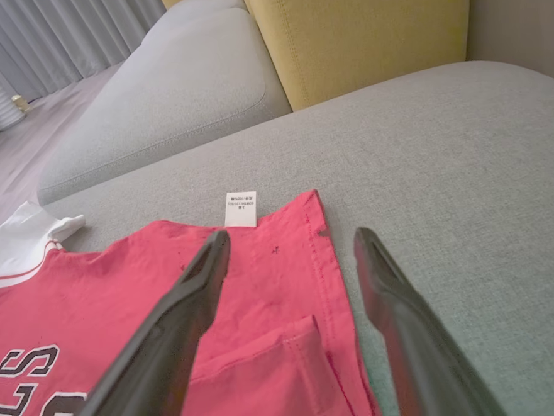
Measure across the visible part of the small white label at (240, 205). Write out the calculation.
Actual size ≈ 3.0 cm
Edge pixels: (240, 192), (240, 226)
Size in pixels = 226 - 192 = 34 px
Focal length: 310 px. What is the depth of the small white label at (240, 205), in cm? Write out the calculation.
Distance = focal length * actual size / size in pixels = 310 * 3.0 / 34 = 27.4 cm
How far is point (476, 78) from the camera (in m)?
0.356
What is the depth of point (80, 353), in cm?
22.2
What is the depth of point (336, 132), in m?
0.339
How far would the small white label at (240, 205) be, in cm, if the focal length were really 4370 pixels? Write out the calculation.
Distance = focal length * actual size / size in pixels = 4370 * 3.0 / 34 = 385.6 cm
